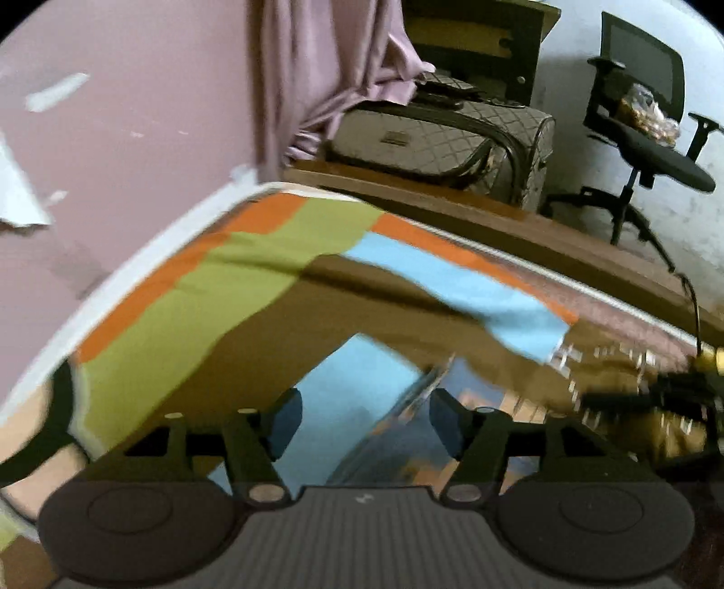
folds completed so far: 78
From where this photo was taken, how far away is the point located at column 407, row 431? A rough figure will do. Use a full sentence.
Looking through the camera, the point located at column 407, row 431 is about 184 mm away.
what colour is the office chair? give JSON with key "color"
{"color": "black"}
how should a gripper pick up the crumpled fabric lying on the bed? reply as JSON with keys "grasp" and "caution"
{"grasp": "pinch a raised fold and lift slowly", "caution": "avoid grabbing the sheet underneath"}
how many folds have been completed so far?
78 folds have been completed so far.
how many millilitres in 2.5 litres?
2.5 litres is 2500 millilitres.
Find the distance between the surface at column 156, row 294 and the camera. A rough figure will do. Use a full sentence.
From the viewpoint of this photo, the surface at column 156, row 294 is 249 mm away.
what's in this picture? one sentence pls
A wrist or hand-held gripper camera looks over a bed with a multicoloured sheet and some crumpled fabric on it, with a bag, a curtain and an office chair in the background.
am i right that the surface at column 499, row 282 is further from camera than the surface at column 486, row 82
no
